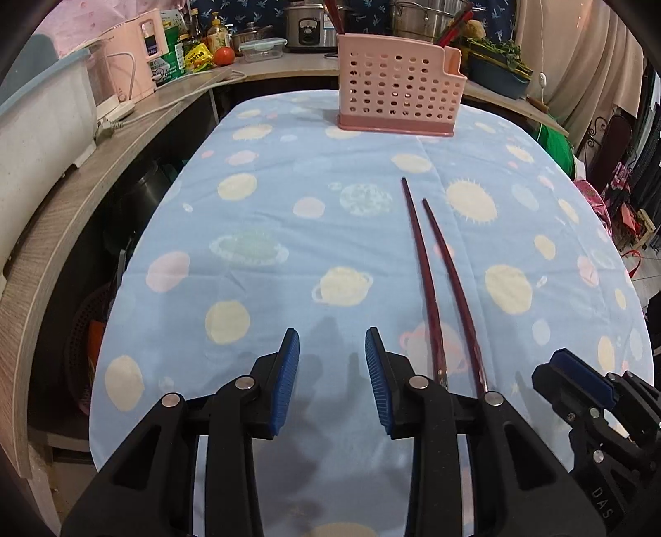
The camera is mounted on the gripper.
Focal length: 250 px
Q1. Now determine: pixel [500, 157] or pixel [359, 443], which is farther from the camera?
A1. Pixel [500, 157].

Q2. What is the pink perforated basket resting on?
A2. It is resting on the table covered with the light blue patterned cloth.

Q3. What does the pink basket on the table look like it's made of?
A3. It looks like it's made of plastic.

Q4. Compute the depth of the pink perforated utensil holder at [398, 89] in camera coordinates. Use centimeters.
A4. Estimated at 27.0 cm.

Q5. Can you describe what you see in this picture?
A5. A black gripper reaches over a table covered with a light blue patterned cloth, on which lie two dark red sticks and a pink perforated basket, with a cluttered counter behind.

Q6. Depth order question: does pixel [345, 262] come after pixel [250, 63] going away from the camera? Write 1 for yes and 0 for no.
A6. 0

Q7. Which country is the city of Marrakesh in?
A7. Morocco

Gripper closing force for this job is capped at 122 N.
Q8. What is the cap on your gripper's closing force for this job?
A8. The closing force is capped at 122 N.

